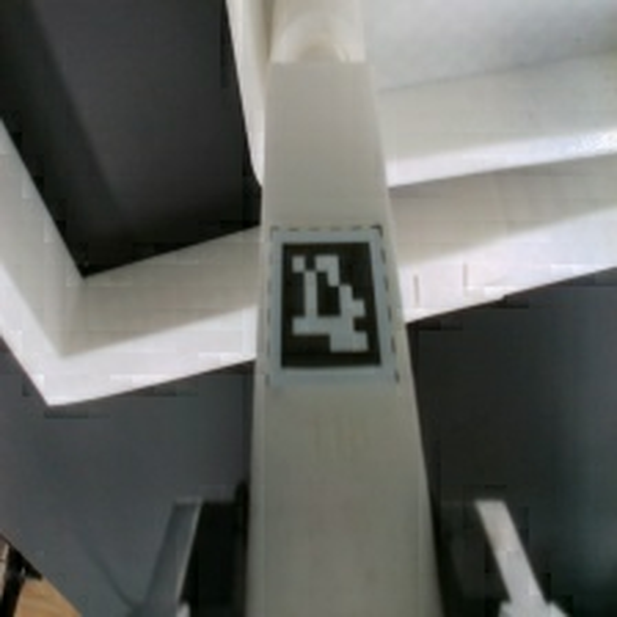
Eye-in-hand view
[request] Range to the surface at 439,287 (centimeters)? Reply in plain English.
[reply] 18.5 centimetres.
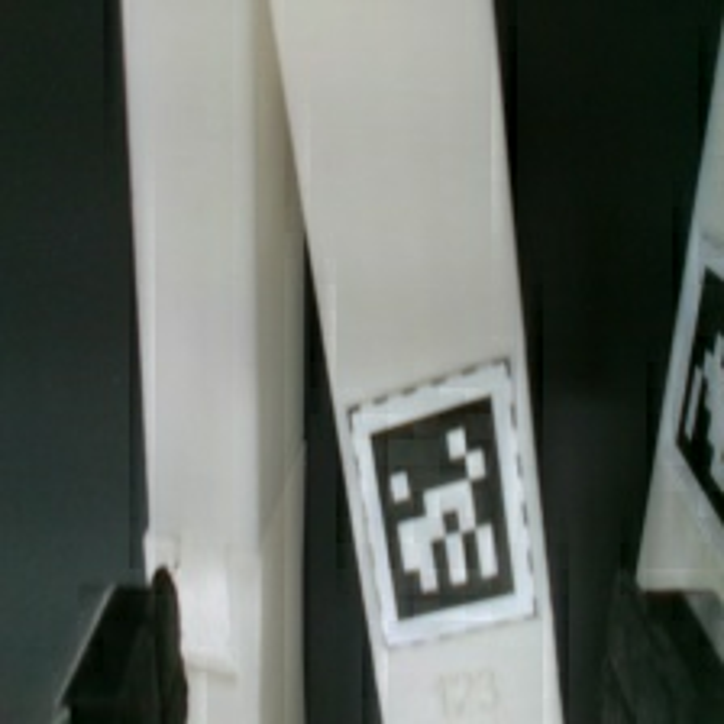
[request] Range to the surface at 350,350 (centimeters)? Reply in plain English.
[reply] 8.1 centimetres.
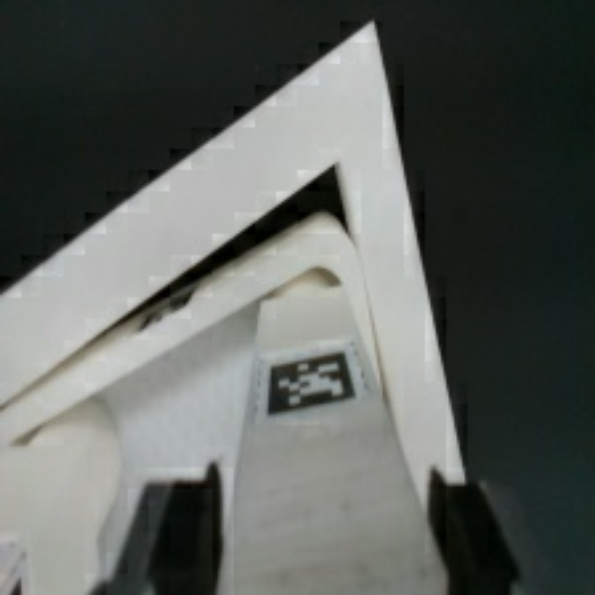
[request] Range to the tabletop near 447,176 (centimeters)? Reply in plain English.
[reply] 17.8 centimetres.
